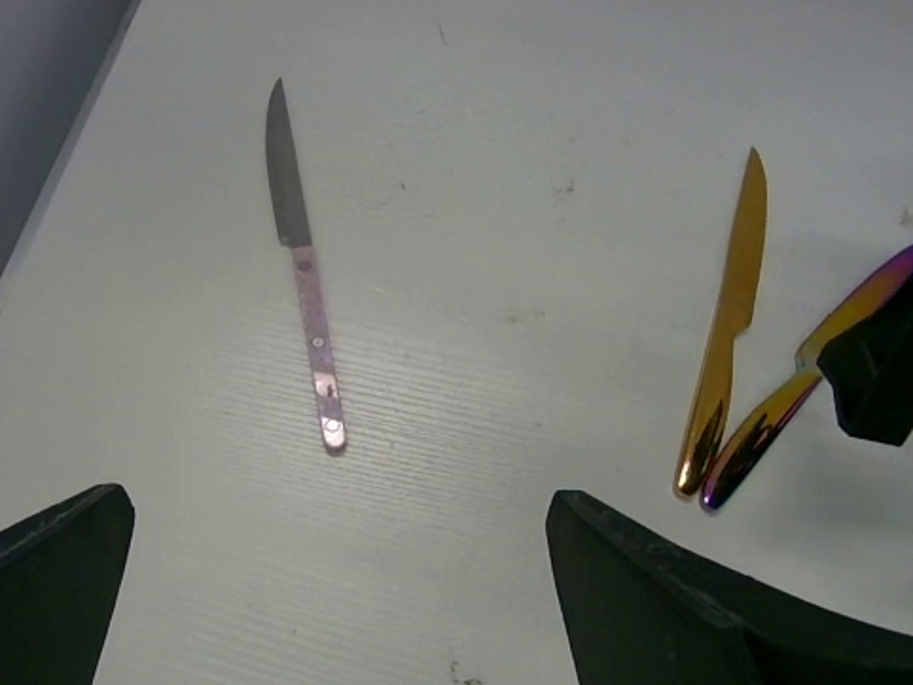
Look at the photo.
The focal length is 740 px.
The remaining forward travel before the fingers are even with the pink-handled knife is 232 mm.
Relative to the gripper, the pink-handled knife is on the left.
